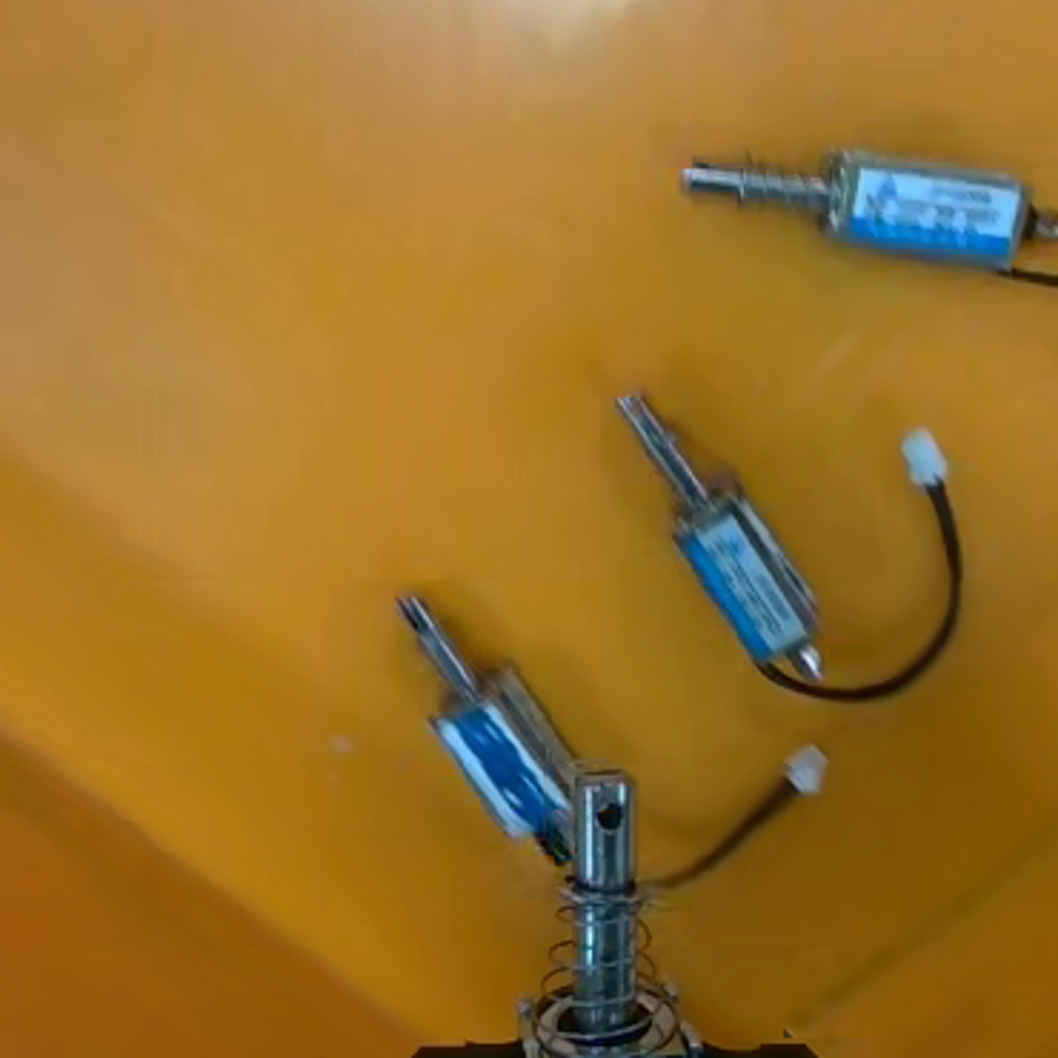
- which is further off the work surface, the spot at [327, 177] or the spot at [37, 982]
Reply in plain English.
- Of the spot at [327, 177] and the spot at [37, 982], the spot at [37, 982] is higher.
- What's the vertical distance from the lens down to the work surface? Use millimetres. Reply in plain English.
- The lens's height over the work surface is 196 millimetres.
